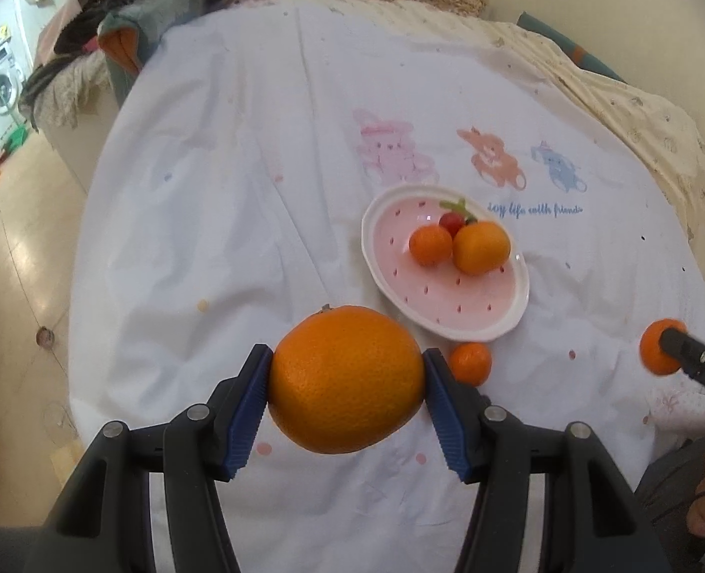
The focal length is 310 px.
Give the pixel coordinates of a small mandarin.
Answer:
(429,244)

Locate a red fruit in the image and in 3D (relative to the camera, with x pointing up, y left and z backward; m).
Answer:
(452,221), at (0.072, -0.112, -0.328)

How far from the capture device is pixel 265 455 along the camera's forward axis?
18.9 centimetres

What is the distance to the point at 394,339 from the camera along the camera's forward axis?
108 mm

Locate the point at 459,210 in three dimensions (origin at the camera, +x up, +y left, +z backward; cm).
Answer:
(9.2, -13.2, -35.7)

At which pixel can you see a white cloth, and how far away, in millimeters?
(225, 194), 296 millimeters

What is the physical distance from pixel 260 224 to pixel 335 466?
226mm

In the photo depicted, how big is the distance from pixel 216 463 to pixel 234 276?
208mm

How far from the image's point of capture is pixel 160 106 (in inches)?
11.50

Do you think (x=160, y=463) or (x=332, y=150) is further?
(x=332, y=150)

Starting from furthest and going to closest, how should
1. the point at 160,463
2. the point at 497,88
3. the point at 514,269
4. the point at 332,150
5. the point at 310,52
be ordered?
the point at 497,88 → the point at 310,52 → the point at 332,150 → the point at 514,269 → the point at 160,463

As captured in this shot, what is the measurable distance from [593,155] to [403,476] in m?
0.751

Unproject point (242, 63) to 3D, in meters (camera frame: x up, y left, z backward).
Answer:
(0.388, 0.192, -0.411)

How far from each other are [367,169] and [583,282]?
0.330 meters

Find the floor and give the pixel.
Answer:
(4, 263)

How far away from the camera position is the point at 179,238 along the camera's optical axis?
0.258m

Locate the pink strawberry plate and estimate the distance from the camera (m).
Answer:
[488,314], 0.301 m

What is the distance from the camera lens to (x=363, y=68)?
0.473 m

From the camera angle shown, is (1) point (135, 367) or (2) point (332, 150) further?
(2) point (332, 150)

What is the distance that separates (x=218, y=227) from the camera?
273 millimetres

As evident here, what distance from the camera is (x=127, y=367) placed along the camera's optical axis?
0.198 metres

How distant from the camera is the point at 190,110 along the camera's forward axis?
12.74 inches
